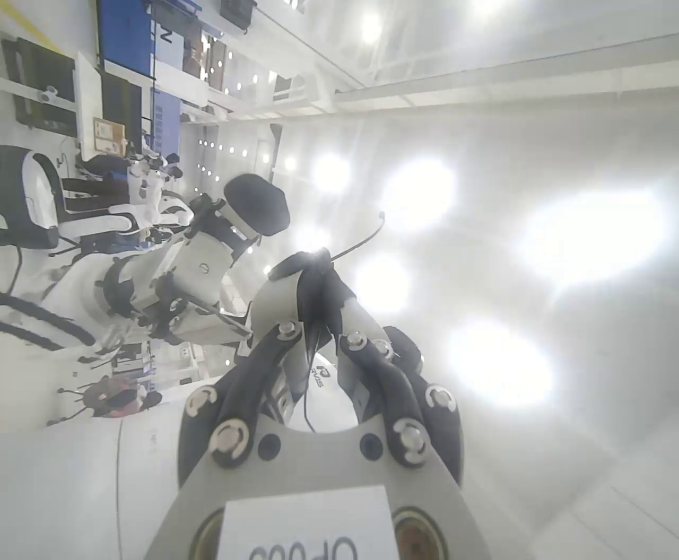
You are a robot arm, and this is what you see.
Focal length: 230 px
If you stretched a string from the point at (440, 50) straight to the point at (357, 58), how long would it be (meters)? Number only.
1.1
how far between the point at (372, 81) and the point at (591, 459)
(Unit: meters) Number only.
3.9
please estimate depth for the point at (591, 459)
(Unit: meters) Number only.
1.6
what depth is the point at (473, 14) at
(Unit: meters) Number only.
2.0
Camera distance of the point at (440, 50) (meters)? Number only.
2.3
